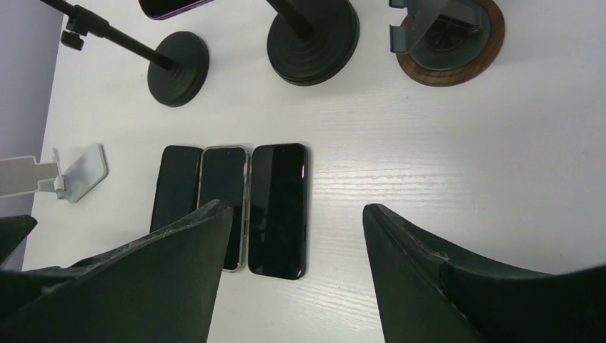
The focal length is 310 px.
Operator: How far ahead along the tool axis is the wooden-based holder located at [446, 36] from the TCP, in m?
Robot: 0.193 m
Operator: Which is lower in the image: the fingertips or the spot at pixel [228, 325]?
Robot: the spot at pixel [228, 325]
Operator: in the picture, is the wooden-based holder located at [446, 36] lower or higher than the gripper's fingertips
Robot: higher
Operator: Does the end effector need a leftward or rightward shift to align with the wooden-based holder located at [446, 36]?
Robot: right
